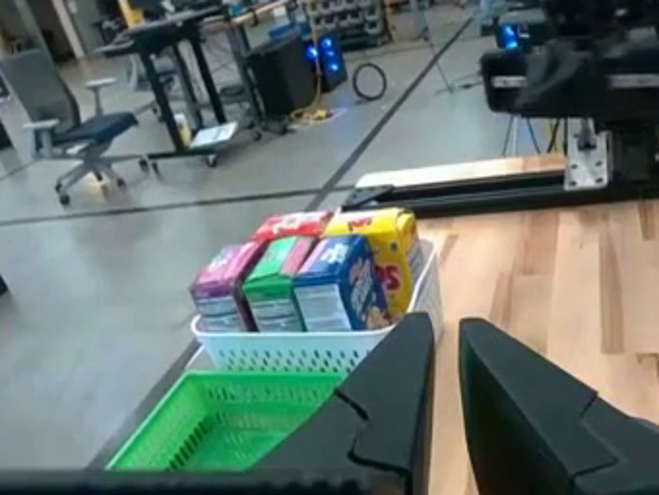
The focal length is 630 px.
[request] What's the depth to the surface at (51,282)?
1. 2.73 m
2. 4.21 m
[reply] 1. 2.73 m
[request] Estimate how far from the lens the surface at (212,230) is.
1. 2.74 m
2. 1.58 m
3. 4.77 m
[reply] 1. 2.74 m
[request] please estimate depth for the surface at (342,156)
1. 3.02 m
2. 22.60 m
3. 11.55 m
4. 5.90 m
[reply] 1. 3.02 m
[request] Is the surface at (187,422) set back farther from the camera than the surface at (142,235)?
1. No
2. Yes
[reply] 1. No
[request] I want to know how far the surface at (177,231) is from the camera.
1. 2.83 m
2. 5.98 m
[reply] 1. 2.83 m
